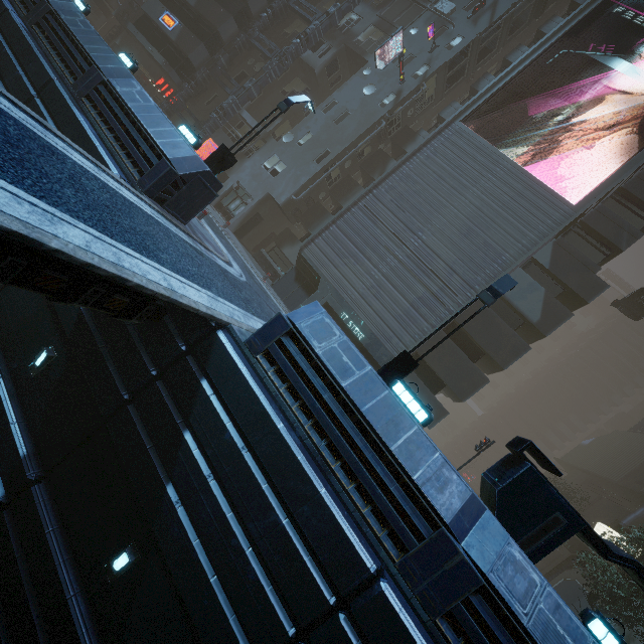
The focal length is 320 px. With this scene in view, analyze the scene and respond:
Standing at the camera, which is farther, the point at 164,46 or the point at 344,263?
the point at 164,46

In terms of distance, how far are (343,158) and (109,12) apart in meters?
40.5

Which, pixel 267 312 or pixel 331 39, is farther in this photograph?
pixel 331 39

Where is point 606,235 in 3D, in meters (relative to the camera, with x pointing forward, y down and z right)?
(18.80, -5.02, 16.59)

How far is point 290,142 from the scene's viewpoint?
79.3 ft

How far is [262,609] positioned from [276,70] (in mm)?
30043

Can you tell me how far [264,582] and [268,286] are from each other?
15530 millimetres

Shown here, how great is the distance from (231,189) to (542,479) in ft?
83.2

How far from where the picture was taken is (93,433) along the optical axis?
26.5 ft

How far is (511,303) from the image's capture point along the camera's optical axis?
63.2 ft

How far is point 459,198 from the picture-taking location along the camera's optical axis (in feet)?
60.3

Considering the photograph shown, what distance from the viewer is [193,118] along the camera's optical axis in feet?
80.8

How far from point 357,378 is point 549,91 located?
4309 cm

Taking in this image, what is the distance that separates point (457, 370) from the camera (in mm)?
19156

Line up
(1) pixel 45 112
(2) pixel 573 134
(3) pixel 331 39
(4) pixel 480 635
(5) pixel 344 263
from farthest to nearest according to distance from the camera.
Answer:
(2) pixel 573 134
(3) pixel 331 39
(5) pixel 344 263
(1) pixel 45 112
(4) pixel 480 635

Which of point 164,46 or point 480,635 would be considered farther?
point 164,46

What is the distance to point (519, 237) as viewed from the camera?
56.0 feet

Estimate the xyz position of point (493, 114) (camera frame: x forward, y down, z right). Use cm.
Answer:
(2214, -1429, 1180)

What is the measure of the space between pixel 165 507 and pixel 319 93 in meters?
30.9

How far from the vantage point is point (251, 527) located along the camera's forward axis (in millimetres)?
6371

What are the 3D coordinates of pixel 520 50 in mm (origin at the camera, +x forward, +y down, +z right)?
(22812, -19212, 14080)

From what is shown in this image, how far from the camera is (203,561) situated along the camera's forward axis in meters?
6.47

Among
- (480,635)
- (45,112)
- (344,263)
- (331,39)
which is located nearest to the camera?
(480,635)
